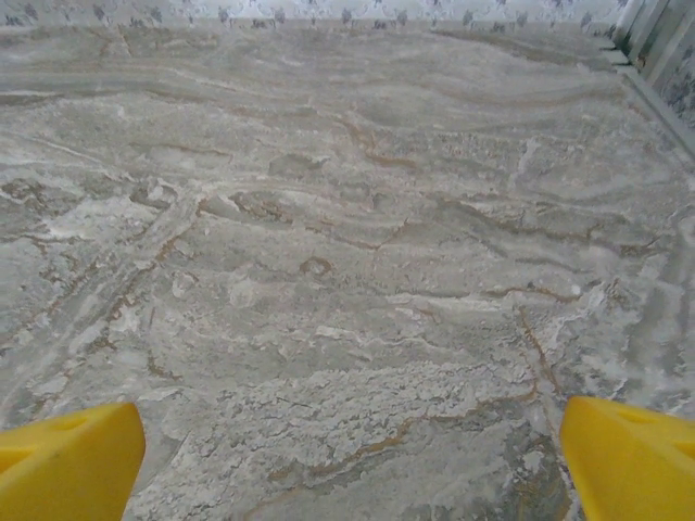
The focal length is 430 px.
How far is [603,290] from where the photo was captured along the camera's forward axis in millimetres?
201

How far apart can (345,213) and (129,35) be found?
27.9cm

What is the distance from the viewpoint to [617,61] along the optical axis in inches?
13.50

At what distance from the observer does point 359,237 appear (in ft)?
0.72

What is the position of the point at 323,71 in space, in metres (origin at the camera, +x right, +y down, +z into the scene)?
(-0.020, -0.145, 0.323)

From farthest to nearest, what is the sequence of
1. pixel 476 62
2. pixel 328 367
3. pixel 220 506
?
pixel 476 62
pixel 328 367
pixel 220 506

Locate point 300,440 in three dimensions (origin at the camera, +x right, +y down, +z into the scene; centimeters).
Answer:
(-1.8, 6.6, 15.6)

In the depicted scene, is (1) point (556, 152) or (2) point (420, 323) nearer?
(2) point (420, 323)

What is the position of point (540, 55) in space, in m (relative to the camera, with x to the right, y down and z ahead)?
(0.157, -0.169, 0.346)

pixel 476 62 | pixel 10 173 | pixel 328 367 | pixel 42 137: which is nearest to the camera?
pixel 328 367

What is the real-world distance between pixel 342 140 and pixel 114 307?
0.529ft

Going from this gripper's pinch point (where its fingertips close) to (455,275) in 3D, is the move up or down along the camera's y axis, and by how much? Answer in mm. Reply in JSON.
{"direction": "up", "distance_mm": 29}

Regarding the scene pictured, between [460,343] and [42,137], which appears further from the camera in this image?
[42,137]

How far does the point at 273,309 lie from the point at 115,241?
9.3 centimetres

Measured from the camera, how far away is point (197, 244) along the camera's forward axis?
213mm

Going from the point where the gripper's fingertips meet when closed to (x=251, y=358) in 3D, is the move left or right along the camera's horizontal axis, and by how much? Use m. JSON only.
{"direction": "left", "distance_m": 0.041}

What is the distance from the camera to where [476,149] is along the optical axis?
0.27m

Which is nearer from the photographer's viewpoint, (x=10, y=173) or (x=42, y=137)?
(x=10, y=173)

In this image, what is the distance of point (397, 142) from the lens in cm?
26.8

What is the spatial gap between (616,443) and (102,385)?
17.3 cm

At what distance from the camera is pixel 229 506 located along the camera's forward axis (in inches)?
5.59

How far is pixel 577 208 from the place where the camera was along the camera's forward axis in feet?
0.77

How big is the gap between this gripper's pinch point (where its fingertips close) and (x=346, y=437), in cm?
7.0

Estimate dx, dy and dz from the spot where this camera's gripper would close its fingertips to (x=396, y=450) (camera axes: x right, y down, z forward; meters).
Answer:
(0.016, 0.034, 0.061)

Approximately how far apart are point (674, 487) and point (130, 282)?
0.670 feet

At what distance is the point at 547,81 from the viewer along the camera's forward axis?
31.9cm

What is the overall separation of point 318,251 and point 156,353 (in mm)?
86
